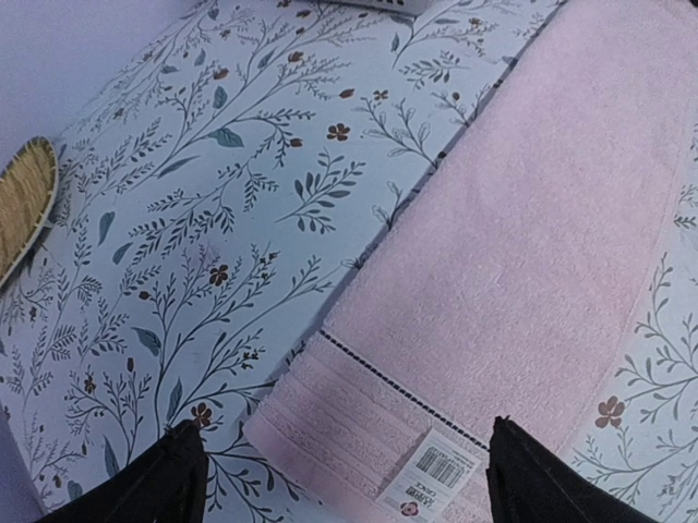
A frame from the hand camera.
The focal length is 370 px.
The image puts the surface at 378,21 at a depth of 12 inches.
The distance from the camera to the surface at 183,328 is 9 inches.
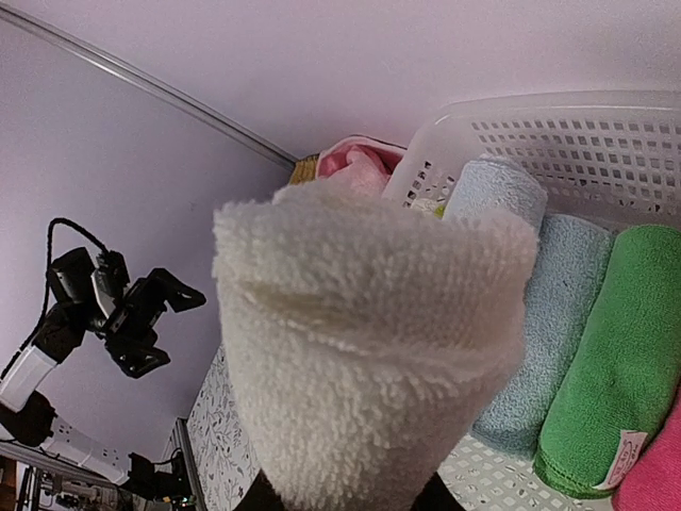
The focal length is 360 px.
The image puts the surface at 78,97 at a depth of 23 inches.
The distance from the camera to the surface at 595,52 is 6 inches.
